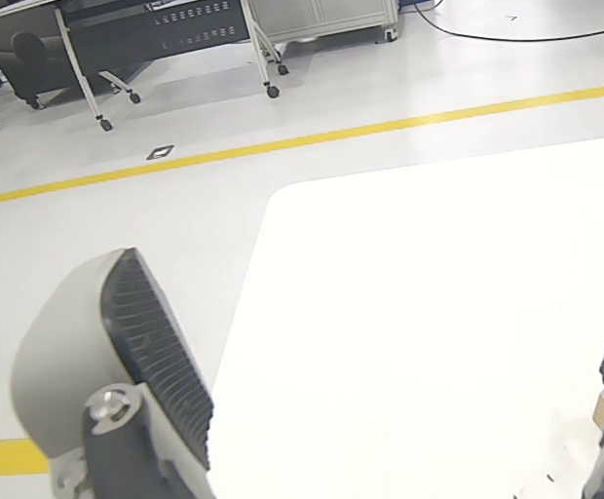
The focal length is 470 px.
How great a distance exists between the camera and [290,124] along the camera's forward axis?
2.423 metres

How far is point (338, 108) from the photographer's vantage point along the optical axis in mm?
2406

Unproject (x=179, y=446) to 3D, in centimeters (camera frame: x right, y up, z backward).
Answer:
(-2.2, -3.5, -8.7)

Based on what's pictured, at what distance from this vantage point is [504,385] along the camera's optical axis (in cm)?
28.6

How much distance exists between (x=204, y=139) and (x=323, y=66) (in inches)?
35.80

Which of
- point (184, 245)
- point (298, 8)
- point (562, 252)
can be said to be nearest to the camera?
point (562, 252)

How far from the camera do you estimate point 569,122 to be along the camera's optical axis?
5.775 feet

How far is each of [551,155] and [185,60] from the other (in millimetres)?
3639

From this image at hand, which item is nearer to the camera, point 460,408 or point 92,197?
point 460,408

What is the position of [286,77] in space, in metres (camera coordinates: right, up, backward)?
(-0.087, 1.040, -2.924)

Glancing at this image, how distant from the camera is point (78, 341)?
0.317 ft

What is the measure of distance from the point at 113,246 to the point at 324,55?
1844mm

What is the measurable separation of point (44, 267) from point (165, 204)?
0.505 m

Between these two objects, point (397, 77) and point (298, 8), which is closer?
point (397, 77)

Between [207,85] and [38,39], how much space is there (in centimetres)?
109.1

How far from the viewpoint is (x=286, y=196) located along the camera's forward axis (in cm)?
52.2

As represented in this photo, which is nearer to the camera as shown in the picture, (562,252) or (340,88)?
(562,252)

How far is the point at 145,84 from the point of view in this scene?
11.412ft

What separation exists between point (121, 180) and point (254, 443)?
2.272 metres

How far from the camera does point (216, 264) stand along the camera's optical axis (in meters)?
1.700

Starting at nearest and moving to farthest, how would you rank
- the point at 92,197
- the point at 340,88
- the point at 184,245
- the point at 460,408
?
the point at 460,408
the point at 184,245
the point at 92,197
the point at 340,88

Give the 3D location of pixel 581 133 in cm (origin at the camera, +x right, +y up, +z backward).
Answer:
(109.8, 47.2, -168.3)

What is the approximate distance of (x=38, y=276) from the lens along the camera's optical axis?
196.4cm
